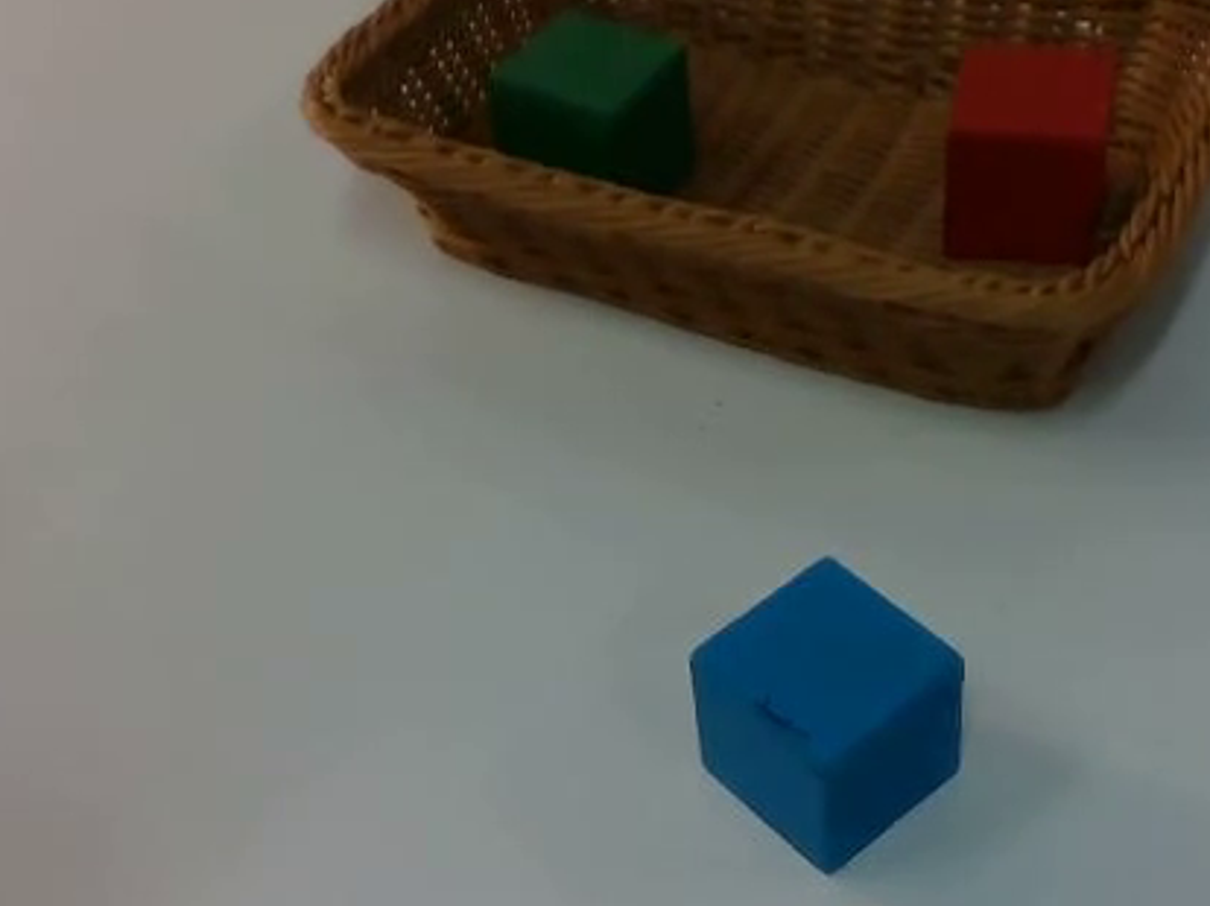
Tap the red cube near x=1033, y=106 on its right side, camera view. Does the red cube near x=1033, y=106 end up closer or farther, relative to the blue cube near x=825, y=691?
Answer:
Closer.
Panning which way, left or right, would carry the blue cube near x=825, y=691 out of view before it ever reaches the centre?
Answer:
Left.
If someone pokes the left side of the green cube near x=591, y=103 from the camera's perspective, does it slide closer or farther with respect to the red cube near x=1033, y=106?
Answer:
Closer.
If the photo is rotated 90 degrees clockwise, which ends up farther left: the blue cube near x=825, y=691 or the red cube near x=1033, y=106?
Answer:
The blue cube.
